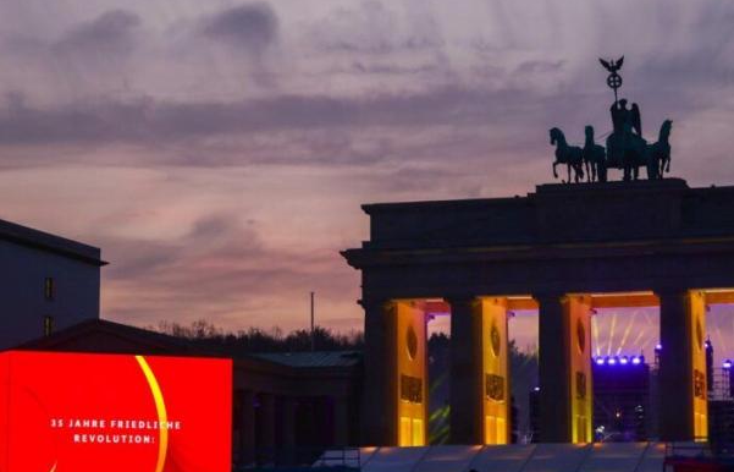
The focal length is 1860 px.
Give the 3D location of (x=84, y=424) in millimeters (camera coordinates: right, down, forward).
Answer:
(-11504, 7694, 76154)

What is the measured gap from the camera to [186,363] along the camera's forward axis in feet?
260

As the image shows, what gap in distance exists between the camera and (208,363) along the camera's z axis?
79.7 metres

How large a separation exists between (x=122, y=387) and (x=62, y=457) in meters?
3.88

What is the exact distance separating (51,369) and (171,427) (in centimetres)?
564

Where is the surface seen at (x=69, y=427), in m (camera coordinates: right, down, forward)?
(-12.09, 7.76, 75.79)

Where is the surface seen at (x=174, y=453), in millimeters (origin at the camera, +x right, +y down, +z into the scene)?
(-8082, 9080, 78185)

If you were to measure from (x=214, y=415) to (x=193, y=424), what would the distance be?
1.15 metres

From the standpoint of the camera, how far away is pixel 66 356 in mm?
76654

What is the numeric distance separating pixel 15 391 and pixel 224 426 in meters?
9.30

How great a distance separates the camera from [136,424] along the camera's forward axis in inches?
3032

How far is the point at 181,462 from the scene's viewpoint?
78.3m

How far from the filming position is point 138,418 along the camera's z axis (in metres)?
77.2

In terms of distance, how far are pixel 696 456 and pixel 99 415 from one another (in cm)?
2513

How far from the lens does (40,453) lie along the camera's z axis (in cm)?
7536

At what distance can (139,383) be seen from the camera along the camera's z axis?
7738cm

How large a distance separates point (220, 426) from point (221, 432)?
269 mm

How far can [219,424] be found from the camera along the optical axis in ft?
262
